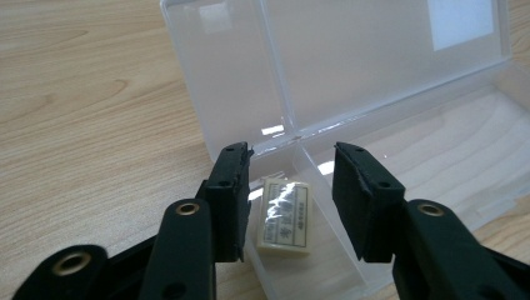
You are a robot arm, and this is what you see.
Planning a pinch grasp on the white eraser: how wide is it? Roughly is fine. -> 1 inch.
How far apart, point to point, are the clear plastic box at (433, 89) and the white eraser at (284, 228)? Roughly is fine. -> 5 inches.
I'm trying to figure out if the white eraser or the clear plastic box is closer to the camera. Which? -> The white eraser.
